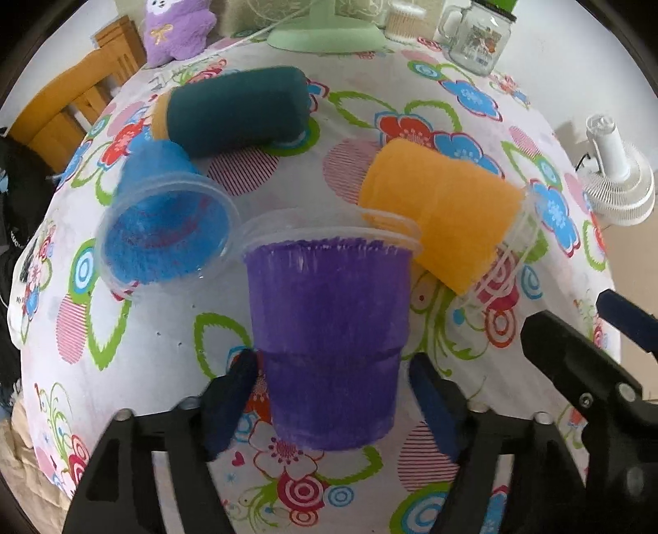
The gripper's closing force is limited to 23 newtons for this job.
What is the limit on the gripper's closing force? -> The gripper's closing force is limited to 23 newtons.
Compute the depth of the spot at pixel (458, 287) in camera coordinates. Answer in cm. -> Around 11.2 cm
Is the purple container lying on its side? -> No, it's upright.
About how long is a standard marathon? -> About 42 kilometres.
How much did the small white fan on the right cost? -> Can't tell from the photo.
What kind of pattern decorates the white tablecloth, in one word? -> Floral
